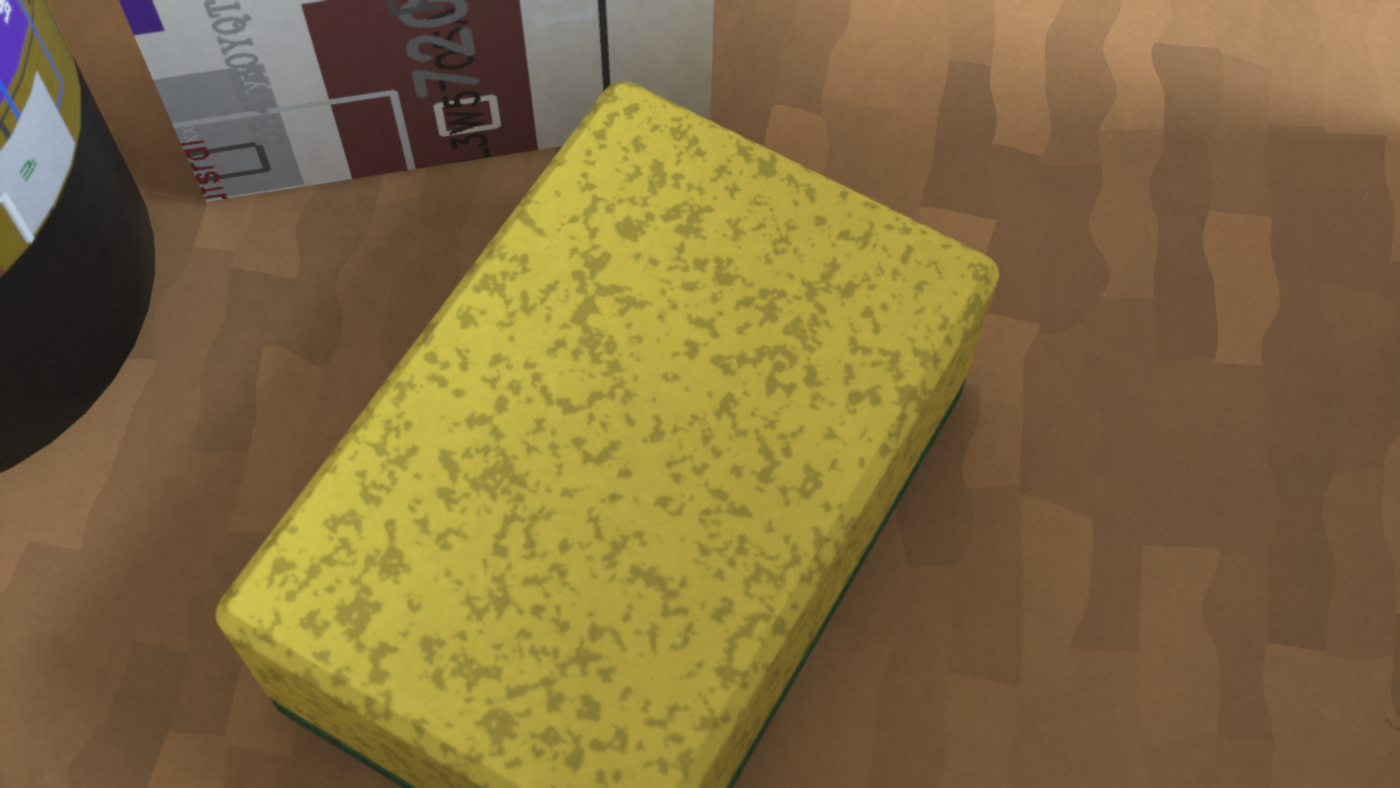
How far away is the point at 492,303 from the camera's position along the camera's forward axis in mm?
237

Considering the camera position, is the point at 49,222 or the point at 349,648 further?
the point at 49,222

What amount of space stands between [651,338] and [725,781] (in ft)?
0.195

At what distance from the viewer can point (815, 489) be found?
22.6 cm

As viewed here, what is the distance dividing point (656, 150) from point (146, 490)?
0.305 feet

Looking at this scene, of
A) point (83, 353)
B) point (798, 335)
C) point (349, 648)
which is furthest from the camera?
point (83, 353)

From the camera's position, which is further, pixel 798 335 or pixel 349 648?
pixel 798 335

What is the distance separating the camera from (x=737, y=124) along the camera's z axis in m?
0.297

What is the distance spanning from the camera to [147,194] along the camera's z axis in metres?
0.289

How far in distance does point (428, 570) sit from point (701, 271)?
0.181ft

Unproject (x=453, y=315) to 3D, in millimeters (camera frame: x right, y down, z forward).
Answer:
(-33, -11, 236)

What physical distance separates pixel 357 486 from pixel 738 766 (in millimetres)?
64

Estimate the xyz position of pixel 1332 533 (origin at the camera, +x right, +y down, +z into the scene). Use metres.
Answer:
(0.095, 0.021, 0.265)

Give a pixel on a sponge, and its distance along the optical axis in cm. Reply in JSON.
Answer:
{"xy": [617, 470], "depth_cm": 22.7}

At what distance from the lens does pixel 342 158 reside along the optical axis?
11.21 inches

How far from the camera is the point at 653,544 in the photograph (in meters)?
0.222

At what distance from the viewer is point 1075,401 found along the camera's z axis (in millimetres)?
274

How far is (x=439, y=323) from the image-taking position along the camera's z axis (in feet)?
0.774
